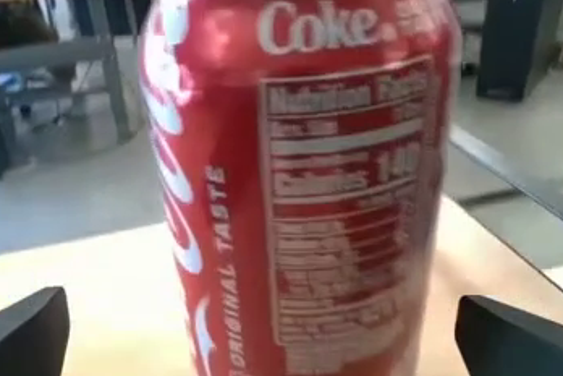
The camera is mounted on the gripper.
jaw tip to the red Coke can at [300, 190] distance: 2.7 centimetres.
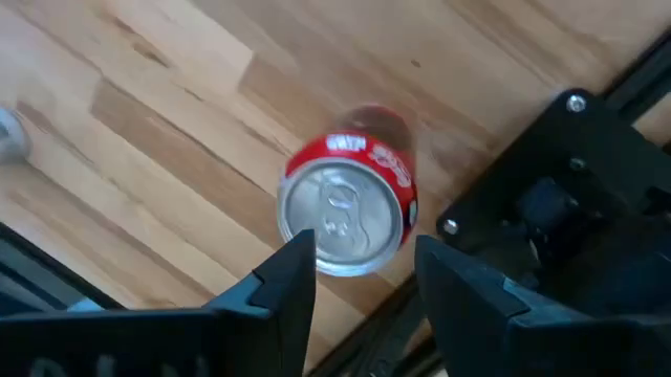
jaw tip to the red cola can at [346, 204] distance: 3.4 centimetres.
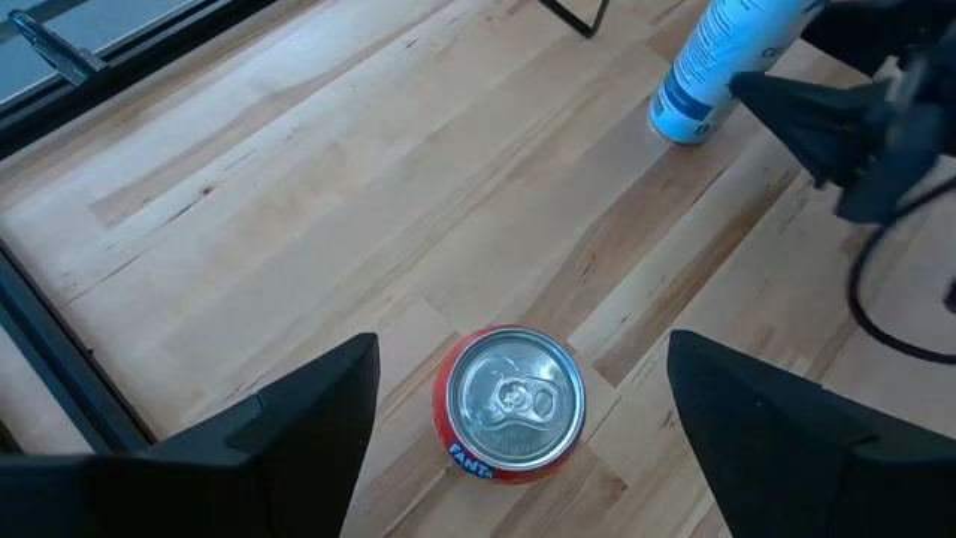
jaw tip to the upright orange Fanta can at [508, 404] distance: 8.3 centimetres.
